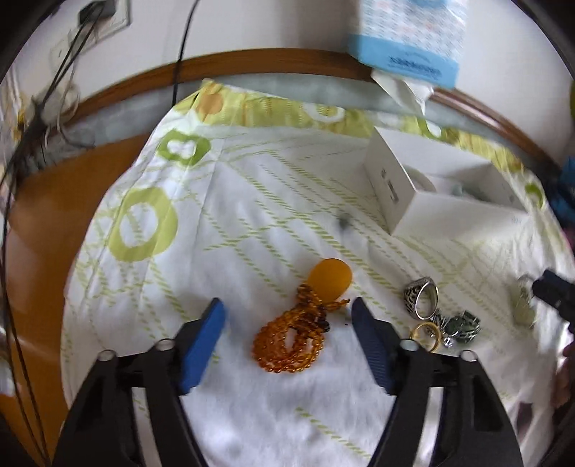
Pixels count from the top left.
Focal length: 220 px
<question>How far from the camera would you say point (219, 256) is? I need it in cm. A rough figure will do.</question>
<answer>14 cm.</answer>
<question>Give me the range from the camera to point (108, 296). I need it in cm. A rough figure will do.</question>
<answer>10 cm.</answer>
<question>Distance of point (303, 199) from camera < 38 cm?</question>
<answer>Yes.</answer>
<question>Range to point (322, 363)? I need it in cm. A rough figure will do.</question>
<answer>10 cm.</answer>
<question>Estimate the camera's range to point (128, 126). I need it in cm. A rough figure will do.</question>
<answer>29 cm.</answer>
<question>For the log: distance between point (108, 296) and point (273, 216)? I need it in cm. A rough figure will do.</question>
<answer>13 cm.</answer>
